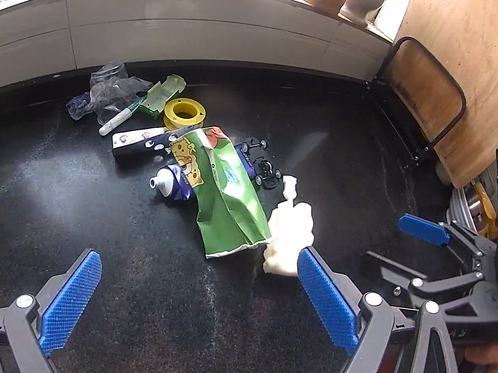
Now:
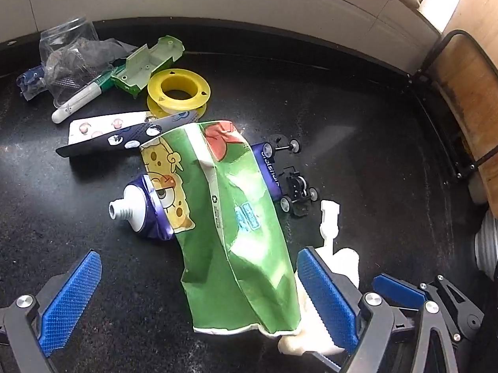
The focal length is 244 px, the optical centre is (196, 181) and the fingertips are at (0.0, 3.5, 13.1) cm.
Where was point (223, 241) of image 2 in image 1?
[219, 188]
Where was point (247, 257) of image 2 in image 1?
[233, 195]
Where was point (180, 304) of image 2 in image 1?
[196, 242]
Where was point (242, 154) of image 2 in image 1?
[226, 144]
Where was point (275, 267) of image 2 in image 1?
[249, 201]
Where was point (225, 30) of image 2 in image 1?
[213, 67]
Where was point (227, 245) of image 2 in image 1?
[221, 190]
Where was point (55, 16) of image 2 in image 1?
[91, 59]
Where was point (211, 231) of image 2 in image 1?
[213, 184]
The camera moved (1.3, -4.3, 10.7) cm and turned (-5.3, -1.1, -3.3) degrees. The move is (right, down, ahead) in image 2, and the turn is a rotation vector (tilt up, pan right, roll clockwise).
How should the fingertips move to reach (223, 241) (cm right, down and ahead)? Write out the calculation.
In image 1: (219, 188)
Lens distortion: small
Without the rotation = (219, 188) rotated by (5.3, 1.1, 3.3) degrees = (224, 167)
Disparity in y = 167 - 241 = -74 px
Pixels from centre = 167 - 181 = -14 px
Depth = (focal length · move down - pixels from centre · move ahead) / disparity = (244 · (-4.3) - (-14) · 10.7) / (-74) = (-1049.2 - (-149.8)) / (-74) = -899.4 / (-74) = 12.2 cm
Right of the camera = (x - centre x) · depth / focal length = (223 - 196) · 12.2 / 244 = 1.3 cm
Down from the camera = (y - centre y) · depth / focal length = (241 - 181) · 12.2 / 244 = 3.0 cm
Offset = (right, down, depth) - fingertips = (1.3, 3.0, 12.2) - (0.0, 3.5, 13.1) = (1.3, -0.5, -0.9) cm
Is that point where the fingertips would close? yes
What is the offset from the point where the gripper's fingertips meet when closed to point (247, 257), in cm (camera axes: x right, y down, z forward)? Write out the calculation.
In image 1: (233, 195)
Lens distortion: small
Without the rotation = (233, 195) rotated by (5.3, 1.1, 3.3) degrees = (238, 175)
Disparity in y = 175 - 257 = -82 px
Pixels from centre = 175 - 181 = -6 px
Depth = (focal length · move down - pixels from centre · move ahead) / disparity = (244 · (-4.3) - (-6) · 10.7) / (-82) = (-1049.2 - (-64.2)) / (-82) = -985 / (-82) = 12.0 cm
Right of the camera ≈ 2.6 cm
Down from the camera ≈ 3.9 cm
Offset = (right, down, depth) - fingertips = (2.6, 3.9, 12.0) - (0.0, 3.5, 13.1) = (2.6, 0.4, -1.1) cm
Is that point where the fingertips would close? maybe
